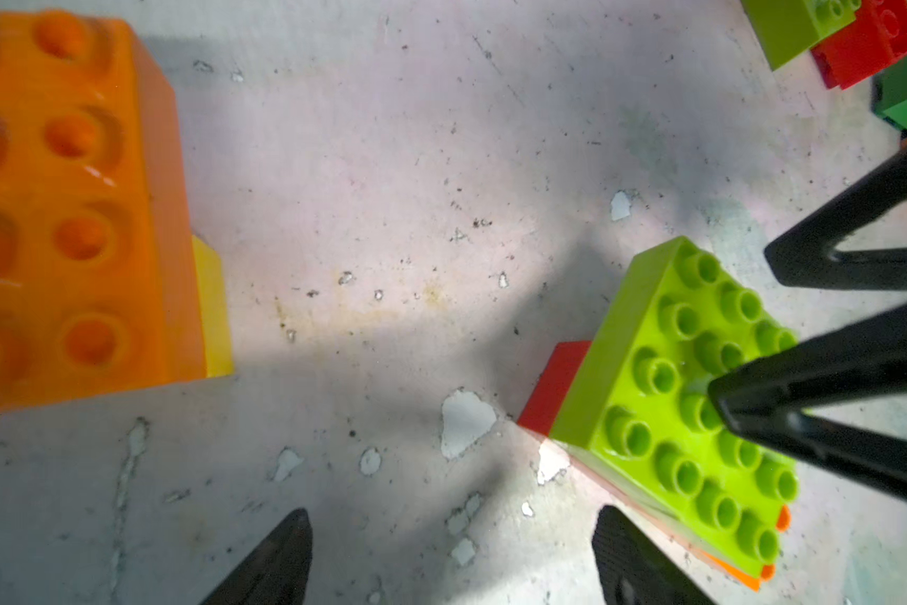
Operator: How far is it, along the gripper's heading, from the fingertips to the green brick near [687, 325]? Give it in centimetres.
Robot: 2.3cm
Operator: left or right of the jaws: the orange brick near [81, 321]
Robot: Left
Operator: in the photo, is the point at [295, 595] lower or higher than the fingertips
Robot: Lower
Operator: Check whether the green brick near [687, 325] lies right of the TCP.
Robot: Yes
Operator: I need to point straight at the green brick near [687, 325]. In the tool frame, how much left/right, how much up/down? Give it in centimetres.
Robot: Right: 6.4cm; up: 4.1cm
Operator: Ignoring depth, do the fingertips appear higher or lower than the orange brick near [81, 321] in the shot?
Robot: Lower
